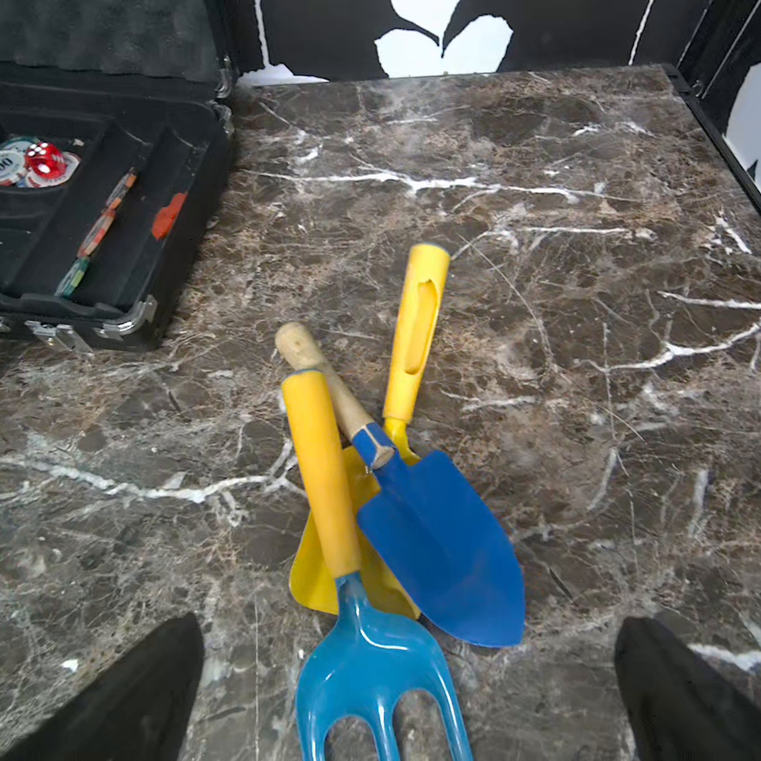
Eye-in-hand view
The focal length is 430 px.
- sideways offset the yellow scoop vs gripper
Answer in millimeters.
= left by 47
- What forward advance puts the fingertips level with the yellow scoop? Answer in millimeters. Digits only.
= 89
